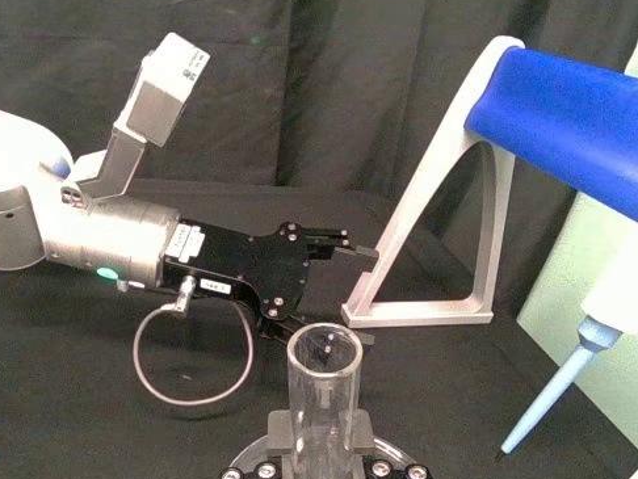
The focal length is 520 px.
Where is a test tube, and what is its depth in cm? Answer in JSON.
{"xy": [326, 351], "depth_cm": 13.4}
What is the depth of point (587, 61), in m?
0.747
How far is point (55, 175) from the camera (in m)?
0.360
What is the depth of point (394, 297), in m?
0.582
